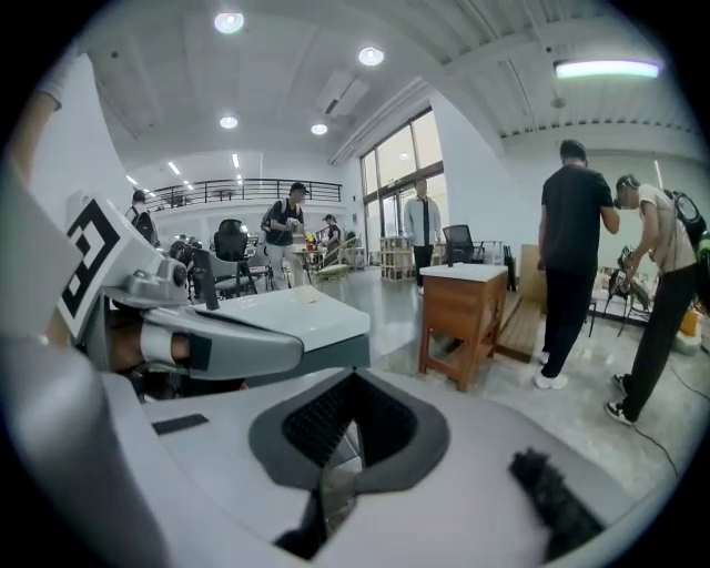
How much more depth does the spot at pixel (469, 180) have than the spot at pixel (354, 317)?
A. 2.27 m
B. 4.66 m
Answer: A.
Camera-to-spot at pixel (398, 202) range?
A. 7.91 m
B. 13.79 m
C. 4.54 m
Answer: C.
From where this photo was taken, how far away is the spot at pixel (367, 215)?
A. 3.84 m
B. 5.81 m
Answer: B.
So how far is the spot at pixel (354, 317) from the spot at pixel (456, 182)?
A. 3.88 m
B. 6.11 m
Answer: A.
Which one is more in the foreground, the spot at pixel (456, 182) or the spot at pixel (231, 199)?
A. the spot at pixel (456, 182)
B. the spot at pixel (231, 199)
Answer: A.
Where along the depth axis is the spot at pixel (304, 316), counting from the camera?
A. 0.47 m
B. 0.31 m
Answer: B.
